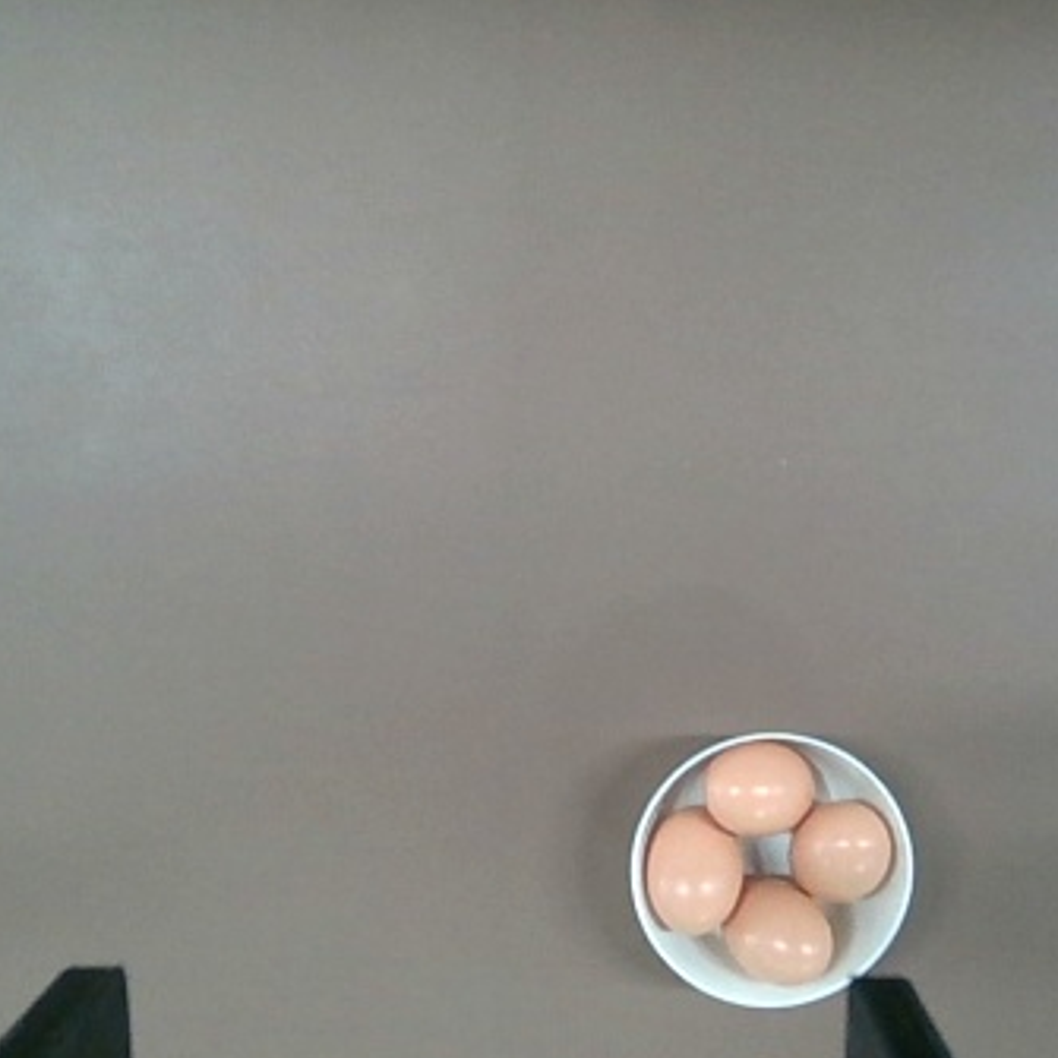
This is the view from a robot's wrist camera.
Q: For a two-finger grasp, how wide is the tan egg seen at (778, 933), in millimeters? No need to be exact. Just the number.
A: 44
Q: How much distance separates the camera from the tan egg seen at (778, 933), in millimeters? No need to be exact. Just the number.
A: 508
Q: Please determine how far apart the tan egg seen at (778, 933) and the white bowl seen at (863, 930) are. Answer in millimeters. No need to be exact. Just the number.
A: 43
